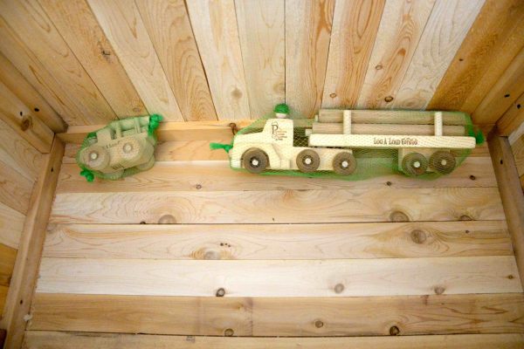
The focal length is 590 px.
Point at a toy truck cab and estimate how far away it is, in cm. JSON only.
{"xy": [263, 147], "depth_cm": 137.4}
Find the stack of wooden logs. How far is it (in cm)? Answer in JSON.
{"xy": [388, 123], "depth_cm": 140.0}
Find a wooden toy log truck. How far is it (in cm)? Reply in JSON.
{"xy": [355, 134], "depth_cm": 136.7}
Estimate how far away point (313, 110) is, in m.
1.423
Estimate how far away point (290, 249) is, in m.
1.378
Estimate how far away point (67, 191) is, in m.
1.492
